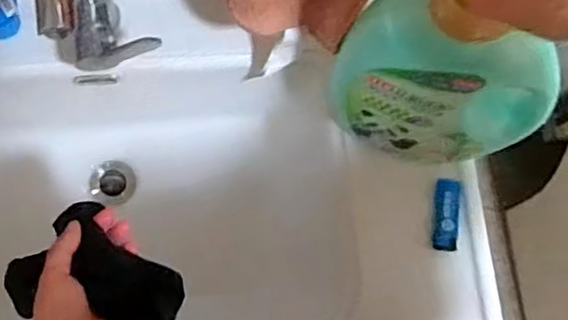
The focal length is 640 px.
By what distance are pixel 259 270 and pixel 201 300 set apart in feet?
0.24

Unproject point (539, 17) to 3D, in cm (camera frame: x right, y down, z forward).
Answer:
(13.2, -7.5, 36.7)

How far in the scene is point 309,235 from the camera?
2.352ft

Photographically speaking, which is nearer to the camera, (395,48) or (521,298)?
(395,48)

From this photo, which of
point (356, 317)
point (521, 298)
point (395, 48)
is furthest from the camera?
point (521, 298)

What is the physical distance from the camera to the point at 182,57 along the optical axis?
2.533 feet

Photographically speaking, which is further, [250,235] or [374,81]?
[250,235]

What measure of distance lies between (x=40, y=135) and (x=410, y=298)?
1.520 feet

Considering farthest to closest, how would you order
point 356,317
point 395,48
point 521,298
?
point 521,298 → point 356,317 → point 395,48

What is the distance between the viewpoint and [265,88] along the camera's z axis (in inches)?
30.87

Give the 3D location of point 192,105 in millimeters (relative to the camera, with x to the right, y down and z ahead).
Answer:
(-116, -69, 798)

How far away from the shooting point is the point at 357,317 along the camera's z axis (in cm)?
67.2

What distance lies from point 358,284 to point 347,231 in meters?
0.06

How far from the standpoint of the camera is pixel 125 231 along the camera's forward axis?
534mm

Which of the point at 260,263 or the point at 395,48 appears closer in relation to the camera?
the point at 395,48

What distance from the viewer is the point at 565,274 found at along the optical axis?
1.39 m

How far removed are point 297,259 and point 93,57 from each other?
31.1 cm

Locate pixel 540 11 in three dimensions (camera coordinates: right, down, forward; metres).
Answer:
(0.131, -0.077, 0.364)

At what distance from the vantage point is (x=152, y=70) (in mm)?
777

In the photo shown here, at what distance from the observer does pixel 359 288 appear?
2.224 ft

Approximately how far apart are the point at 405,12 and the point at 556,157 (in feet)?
3.18

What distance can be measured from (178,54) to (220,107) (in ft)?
0.28

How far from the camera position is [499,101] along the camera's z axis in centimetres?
61.1
